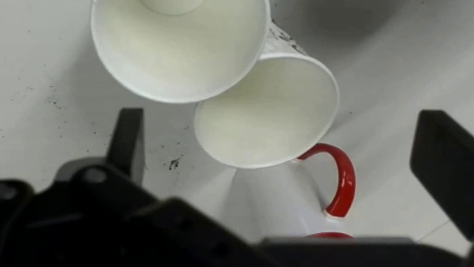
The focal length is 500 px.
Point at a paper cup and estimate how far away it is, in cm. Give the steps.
Position in the image: (262, 122)
Edges: (223, 162), (315, 59)
Span in pixels = √((315 - 223)² + (162 - 59)²) = 138 px
Actual span ≈ 8.6 cm
Depth = focal length × actual span / span in pixels = 500 × 8.6 / 138 = 31.2 cm
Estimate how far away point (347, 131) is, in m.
0.476
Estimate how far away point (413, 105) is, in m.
0.472
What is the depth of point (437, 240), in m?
0.599
